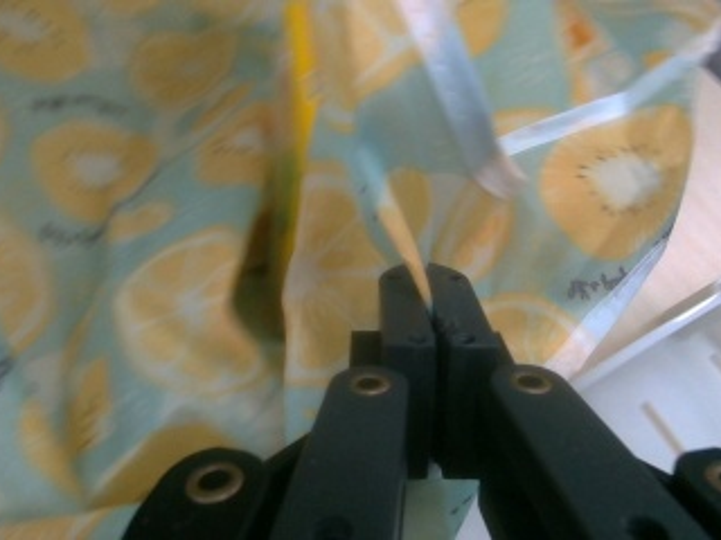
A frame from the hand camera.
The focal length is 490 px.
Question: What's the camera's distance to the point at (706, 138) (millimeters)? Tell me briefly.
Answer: About 347 mm from the camera.

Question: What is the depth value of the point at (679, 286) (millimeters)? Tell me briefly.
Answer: Its depth is about 273 mm.

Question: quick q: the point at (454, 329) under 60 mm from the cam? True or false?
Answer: false

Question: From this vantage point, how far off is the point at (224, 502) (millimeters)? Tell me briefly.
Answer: The depth is 54 mm.

